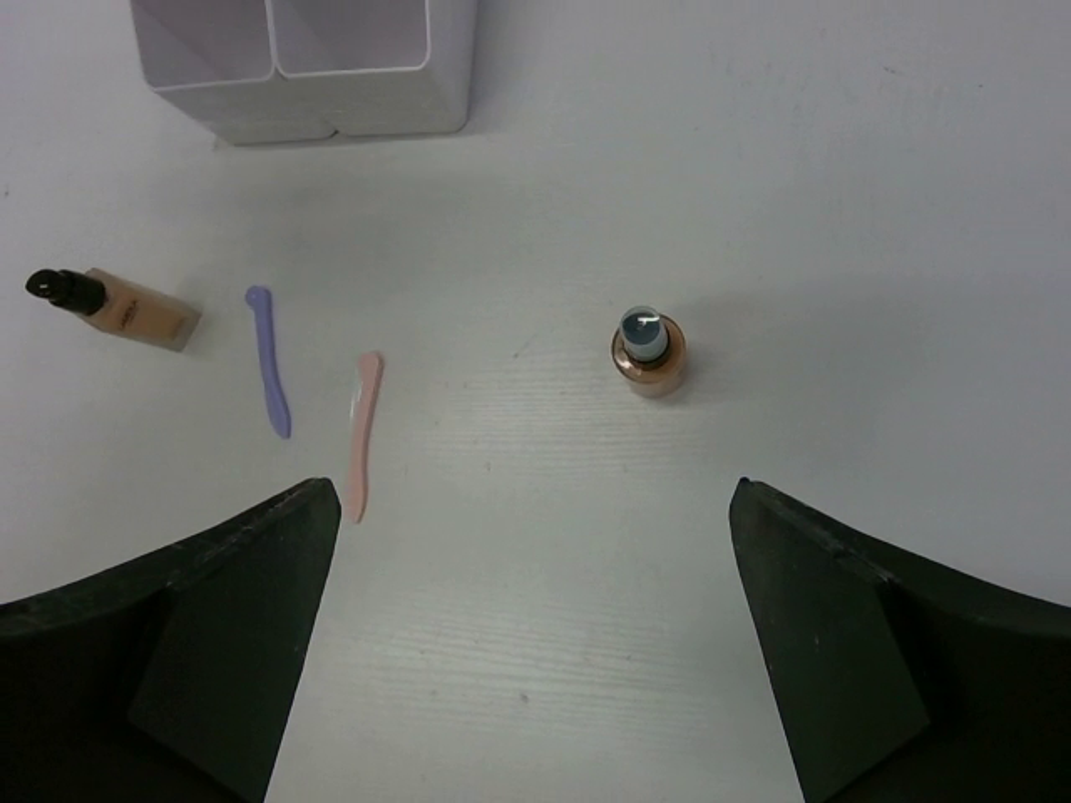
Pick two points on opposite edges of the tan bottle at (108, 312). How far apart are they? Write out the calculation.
True span ≈ 3.2 cm
Edge pixels: (102, 330), (120, 280)
Span in the image = √((120 - 102)² + (330 - 280)²) = 53 px
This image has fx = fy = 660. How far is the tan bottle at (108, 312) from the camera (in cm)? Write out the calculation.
Distance from the camera = focal length × true span / span in the image = 660 × 3.2 / 53 = 39.8 cm
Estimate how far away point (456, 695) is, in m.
0.378
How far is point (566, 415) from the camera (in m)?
0.383
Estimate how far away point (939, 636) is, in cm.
7.1
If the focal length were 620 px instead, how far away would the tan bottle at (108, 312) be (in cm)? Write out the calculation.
Distance from the camera = focal length × true span / span in the image = 620 × 3.2 / 53 = 37.4 cm
